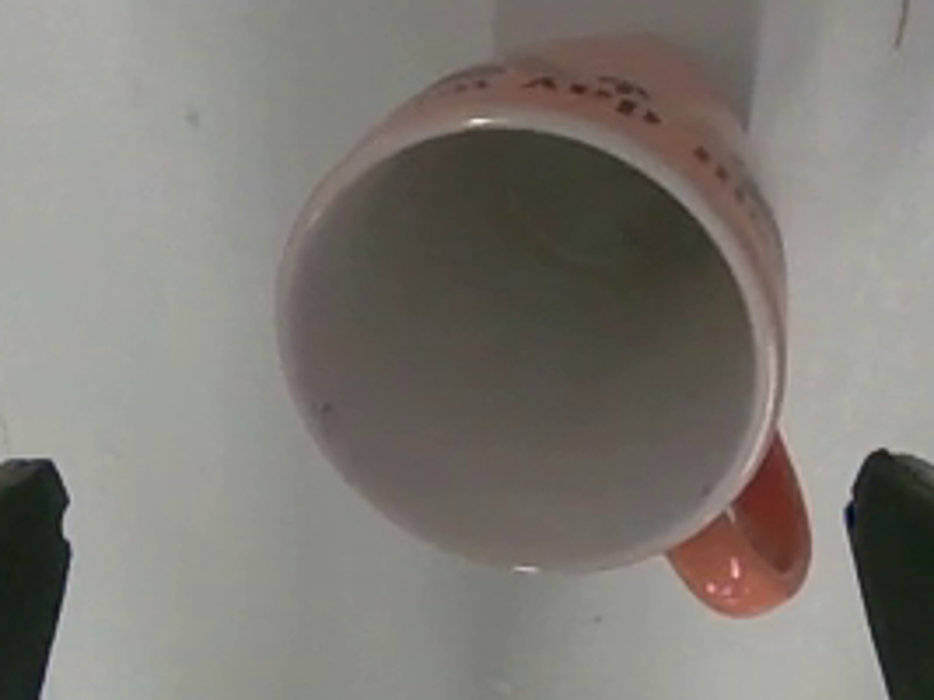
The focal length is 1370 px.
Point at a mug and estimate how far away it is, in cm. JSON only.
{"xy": [533, 285], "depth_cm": 24.4}
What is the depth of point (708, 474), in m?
0.184
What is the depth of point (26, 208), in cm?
29.4
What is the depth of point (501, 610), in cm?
30.7
